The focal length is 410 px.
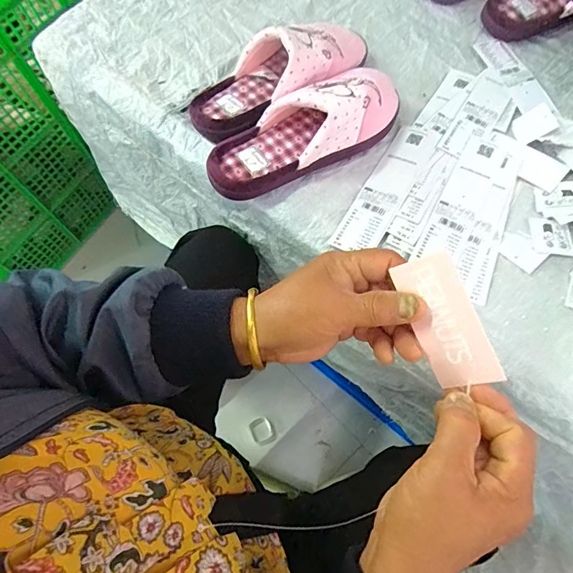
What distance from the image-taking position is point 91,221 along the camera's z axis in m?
1.06

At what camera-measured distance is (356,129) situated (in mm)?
445

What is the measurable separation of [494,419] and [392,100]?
356 millimetres

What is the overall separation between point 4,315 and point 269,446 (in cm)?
67.5

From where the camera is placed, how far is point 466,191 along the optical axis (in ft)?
1.45

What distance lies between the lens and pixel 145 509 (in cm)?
22.9

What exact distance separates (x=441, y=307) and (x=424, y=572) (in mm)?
154

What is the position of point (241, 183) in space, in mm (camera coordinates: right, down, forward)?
(-48, -110, 435)

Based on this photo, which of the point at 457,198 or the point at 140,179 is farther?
the point at 140,179

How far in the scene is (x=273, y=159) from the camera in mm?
447

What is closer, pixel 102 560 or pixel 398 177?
pixel 102 560

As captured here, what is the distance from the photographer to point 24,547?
170 millimetres

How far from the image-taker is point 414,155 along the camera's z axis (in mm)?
468

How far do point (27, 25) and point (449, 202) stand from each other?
0.76m

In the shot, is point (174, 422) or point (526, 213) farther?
point (526, 213)

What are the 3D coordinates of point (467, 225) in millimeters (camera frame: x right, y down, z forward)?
(189, -64, 425)

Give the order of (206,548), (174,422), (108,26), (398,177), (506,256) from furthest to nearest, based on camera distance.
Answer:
(108,26) → (398,177) → (506,256) → (174,422) → (206,548)

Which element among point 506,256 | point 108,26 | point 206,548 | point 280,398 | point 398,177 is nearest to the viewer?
point 206,548

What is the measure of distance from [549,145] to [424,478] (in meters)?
0.41

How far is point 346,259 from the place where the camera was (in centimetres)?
29.5

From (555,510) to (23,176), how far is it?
3.418 ft

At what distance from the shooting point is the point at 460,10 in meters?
0.57

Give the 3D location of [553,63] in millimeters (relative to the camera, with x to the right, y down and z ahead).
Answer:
(342, -285, 521)
